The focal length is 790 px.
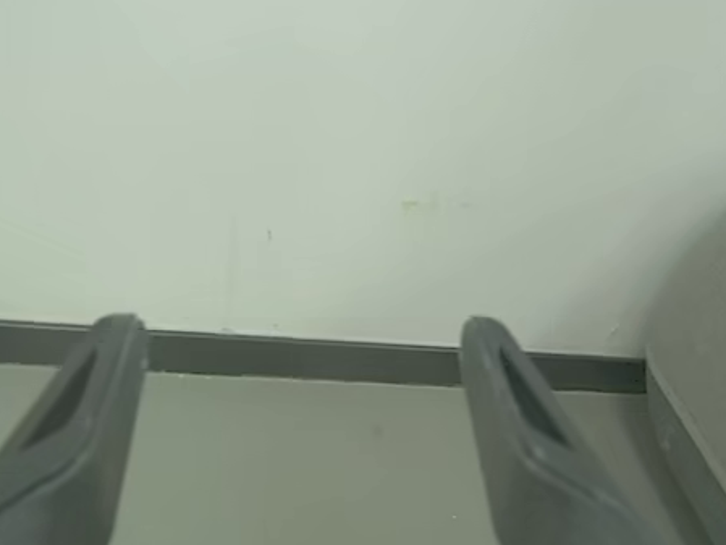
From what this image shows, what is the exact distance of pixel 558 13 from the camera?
0.619 metres

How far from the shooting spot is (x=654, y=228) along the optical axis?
0.754 m

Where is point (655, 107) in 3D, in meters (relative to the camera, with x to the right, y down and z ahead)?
(0.240, -0.135, 0.678)

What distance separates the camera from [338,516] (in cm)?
66.9

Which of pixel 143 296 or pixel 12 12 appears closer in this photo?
pixel 12 12

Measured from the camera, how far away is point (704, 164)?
0.718 meters

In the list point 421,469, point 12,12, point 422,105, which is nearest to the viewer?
point 12,12

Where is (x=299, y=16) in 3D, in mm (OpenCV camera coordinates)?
(-47, -188, 589)

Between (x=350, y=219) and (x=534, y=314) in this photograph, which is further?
(x=534, y=314)

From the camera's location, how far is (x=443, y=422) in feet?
2.586

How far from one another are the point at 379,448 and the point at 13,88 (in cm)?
44.4

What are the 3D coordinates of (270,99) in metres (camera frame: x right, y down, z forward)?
(-0.072, -0.135, 0.622)

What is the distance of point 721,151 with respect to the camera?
712 millimetres

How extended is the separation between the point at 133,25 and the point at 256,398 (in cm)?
36.2

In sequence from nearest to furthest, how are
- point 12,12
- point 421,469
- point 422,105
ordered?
point 12,12 < point 422,105 < point 421,469

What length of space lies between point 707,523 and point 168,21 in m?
0.590

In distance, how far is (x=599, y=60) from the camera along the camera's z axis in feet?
2.118

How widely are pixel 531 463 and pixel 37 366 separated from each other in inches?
27.81

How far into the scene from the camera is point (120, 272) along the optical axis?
693mm

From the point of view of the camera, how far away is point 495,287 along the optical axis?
2.517 ft

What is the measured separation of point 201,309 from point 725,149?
484mm

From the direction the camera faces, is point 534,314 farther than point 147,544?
Yes

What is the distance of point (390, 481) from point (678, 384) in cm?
26.3
